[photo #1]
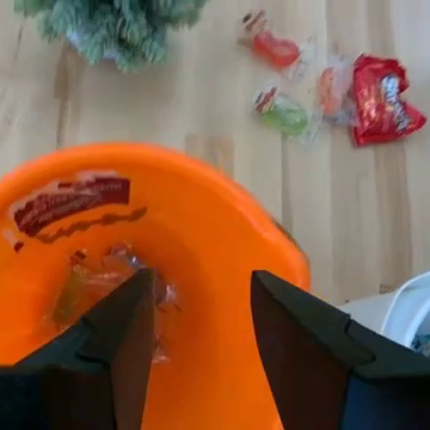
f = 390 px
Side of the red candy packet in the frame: right.
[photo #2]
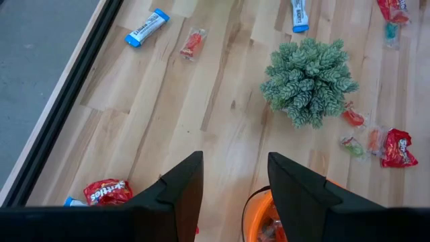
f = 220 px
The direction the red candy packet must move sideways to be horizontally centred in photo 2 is right.
